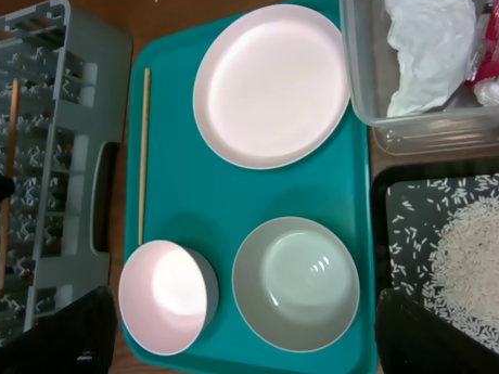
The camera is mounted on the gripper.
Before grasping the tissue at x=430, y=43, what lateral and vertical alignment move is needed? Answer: 16.0 cm to the right, then 5.1 cm up
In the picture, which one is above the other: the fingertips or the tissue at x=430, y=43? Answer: the tissue at x=430, y=43
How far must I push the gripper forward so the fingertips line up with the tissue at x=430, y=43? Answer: 25.4 cm
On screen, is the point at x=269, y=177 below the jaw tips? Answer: no
